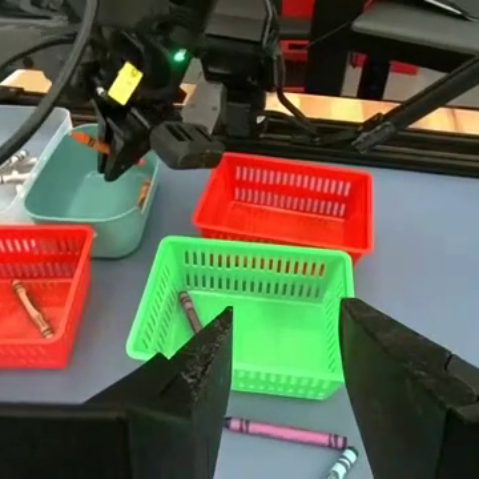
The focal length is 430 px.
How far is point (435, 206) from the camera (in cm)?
46.6
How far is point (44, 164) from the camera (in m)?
0.413
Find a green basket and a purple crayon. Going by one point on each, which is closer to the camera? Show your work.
Green basket: pixel (281, 284), depth ≈ 36.6 cm
Purple crayon: pixel (246, 426), depth ≈ 29.4 cm
Depths: 29.4 < 36.6
Closer to the camera: purple crayon
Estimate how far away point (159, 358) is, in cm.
7.2
